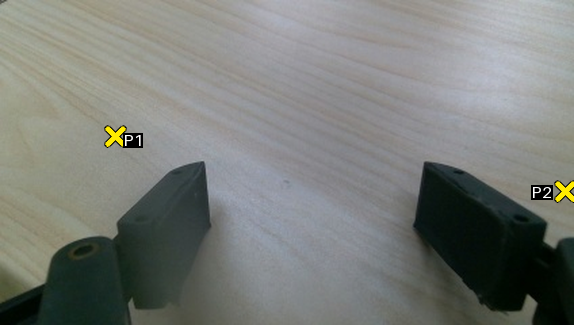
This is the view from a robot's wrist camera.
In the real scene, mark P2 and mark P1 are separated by 18 centimeters, point to point.
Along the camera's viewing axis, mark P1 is 12 centimeters out.
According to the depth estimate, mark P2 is 11 centimeters from the camera.
